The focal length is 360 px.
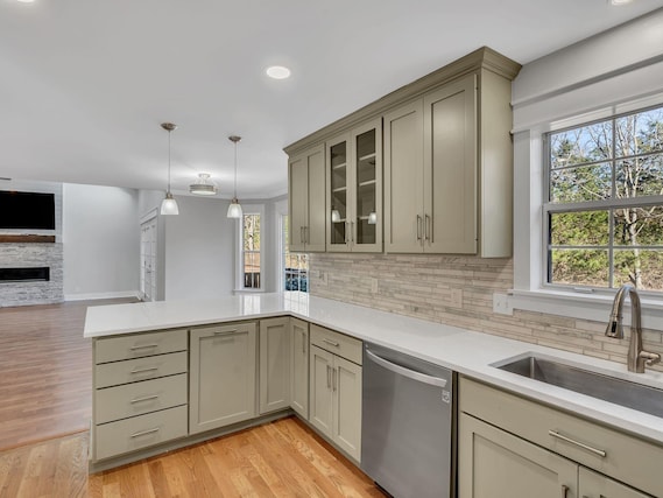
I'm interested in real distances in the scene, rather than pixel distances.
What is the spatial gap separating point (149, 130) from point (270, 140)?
1.00 meters

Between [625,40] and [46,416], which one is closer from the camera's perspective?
[625,40]

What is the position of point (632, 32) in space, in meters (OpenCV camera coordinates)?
(1.26, -0.91, 1.59)

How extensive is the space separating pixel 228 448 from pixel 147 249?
6953 millimetres

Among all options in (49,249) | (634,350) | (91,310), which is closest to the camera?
(634,350)

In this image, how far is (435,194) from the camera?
207cm

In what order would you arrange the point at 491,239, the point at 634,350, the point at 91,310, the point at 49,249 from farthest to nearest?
the point at 49,249 → the point at 91,310 → the point at 491,239 → the point at 634,350

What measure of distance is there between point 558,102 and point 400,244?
1.07 meters

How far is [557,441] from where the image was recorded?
1302mm

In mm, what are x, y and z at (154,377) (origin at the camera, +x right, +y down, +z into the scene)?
(-1134, 818, 2282)

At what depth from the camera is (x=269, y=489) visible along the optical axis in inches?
81.4

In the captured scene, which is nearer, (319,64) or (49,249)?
(319,64)

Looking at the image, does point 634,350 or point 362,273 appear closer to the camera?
point 634,350

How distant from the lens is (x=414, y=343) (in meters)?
1.94

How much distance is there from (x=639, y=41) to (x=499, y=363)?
1.48 meters

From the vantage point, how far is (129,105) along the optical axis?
2.42 meters

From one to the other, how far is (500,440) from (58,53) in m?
2.67

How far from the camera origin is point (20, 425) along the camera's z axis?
271 cm

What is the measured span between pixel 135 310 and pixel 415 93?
2.46 m

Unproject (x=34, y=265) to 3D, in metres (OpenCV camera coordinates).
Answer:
(-7.06, 0.39, 8.36)

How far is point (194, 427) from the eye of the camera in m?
2.43

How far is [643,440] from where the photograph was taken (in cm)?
113

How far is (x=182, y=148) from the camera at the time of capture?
3.51m
